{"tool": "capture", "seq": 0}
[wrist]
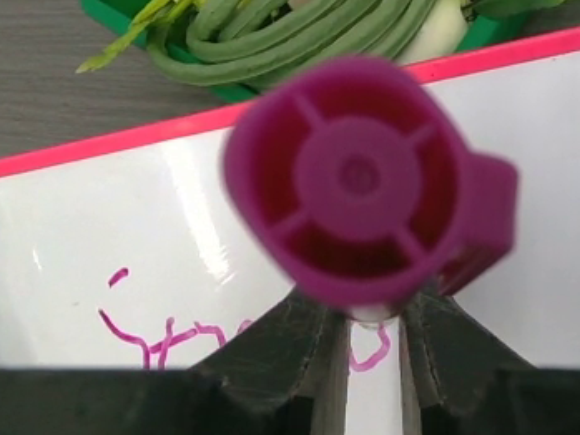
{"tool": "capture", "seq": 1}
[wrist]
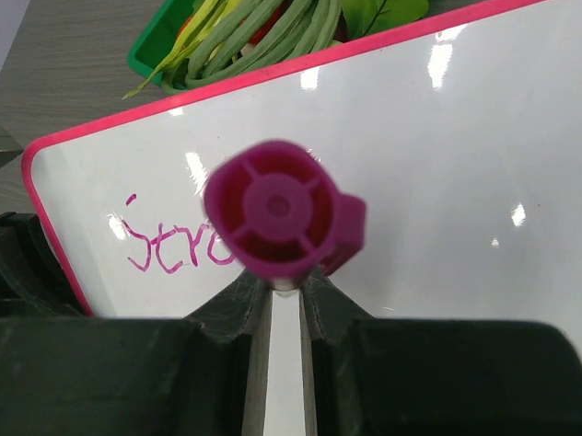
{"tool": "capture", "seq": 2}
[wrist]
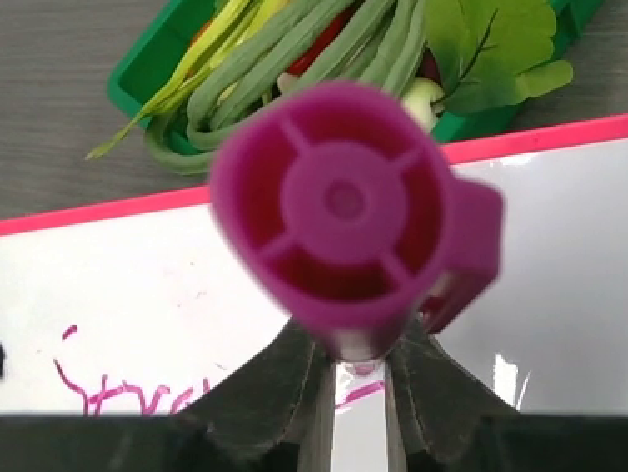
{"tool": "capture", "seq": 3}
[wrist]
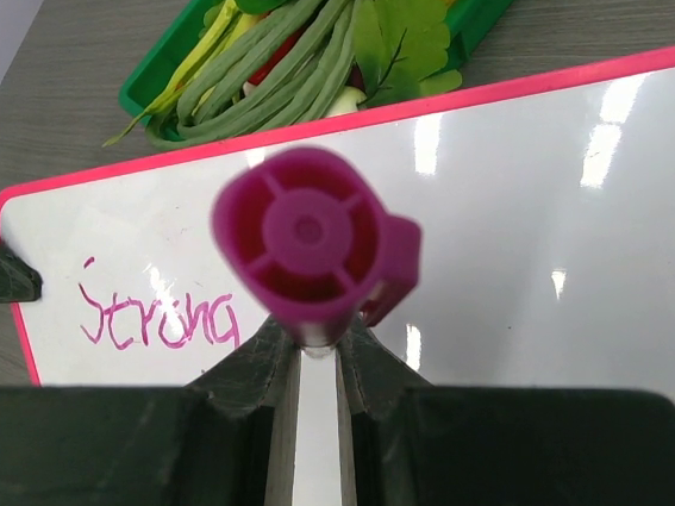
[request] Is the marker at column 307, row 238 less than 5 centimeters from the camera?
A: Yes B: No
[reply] B
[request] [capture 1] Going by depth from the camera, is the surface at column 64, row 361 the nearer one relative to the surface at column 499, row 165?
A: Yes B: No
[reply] A
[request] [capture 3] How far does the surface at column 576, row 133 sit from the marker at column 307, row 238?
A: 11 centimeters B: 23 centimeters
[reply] A
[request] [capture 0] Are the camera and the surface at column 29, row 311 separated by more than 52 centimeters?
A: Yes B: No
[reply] B
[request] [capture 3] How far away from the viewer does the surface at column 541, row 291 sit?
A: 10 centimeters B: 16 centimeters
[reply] B
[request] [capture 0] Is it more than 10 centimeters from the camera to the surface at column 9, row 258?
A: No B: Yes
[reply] B
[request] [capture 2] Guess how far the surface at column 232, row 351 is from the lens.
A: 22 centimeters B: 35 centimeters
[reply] A
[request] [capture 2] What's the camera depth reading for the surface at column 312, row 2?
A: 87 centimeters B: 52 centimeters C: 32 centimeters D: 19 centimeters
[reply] C
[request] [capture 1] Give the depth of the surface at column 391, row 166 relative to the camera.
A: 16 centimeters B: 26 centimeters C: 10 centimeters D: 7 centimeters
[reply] A
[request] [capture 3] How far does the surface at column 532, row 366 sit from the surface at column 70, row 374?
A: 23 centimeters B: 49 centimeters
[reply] A
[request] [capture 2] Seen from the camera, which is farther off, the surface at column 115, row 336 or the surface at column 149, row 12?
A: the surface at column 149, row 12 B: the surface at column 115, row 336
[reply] A
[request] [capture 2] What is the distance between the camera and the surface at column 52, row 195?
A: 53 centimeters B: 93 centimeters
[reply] A
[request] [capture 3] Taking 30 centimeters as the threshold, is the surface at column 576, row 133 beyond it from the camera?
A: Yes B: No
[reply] B
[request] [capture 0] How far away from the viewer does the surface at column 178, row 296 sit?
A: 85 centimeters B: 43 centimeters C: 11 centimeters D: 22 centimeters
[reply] D
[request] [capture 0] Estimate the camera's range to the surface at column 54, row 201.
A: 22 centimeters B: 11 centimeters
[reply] A
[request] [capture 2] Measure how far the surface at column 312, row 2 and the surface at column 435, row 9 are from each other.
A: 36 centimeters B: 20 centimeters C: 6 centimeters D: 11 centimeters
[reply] C
